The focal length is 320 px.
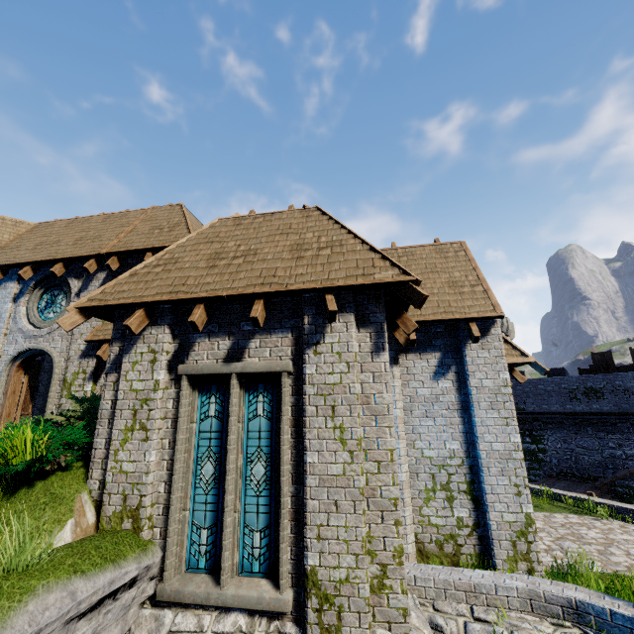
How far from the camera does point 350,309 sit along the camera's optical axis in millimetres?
5977

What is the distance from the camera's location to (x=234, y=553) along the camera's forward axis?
5.50 m

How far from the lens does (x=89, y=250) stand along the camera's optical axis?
1120 cm

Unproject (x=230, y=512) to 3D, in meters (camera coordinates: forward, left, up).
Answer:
(5.55, 1.52, -3.43)

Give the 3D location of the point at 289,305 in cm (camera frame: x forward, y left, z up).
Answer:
(644, 55, 23)

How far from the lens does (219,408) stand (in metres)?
6.28

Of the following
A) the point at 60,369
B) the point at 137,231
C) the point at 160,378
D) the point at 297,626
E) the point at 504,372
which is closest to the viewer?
the point at 297,626

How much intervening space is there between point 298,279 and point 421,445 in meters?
5.34

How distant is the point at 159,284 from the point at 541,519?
1369 cm

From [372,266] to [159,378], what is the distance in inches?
187

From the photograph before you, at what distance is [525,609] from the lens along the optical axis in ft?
18.3

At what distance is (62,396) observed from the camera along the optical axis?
1002cm

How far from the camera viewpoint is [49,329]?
1084 cm

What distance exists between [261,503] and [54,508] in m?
3.81

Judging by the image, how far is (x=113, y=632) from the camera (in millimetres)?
4672

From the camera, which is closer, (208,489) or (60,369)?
(208,489)

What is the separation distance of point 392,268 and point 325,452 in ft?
11.5

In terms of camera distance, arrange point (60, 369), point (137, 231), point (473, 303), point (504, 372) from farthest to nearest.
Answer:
point (137, 231), point (60, 369), point (473, 303), point (504, 372)

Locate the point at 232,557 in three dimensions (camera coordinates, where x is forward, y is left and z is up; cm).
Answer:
(549, 147, -416)

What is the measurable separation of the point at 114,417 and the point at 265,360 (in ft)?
10.5

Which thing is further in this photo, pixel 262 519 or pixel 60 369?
pixel 60 369

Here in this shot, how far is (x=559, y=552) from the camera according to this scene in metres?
8.26

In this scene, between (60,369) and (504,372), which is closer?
(504,372)
